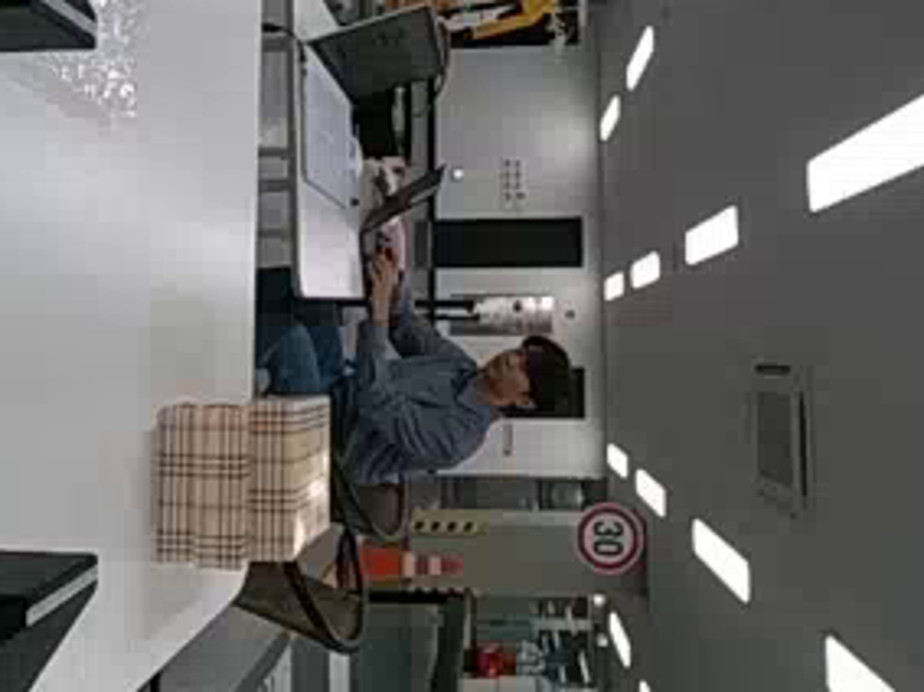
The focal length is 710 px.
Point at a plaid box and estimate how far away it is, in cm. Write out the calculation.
Pixel: (288, 419)
Edges: (288, 399), (288, 559)
Apparent size = 559 - 399 = 160 px
Real size: about 10.3 cm
Distance = focal length * real size / apparent size = 710 * 10.3 / 160 = 45.7 cm
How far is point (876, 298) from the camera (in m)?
3.020
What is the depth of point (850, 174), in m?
3.189
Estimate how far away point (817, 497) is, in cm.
354.2
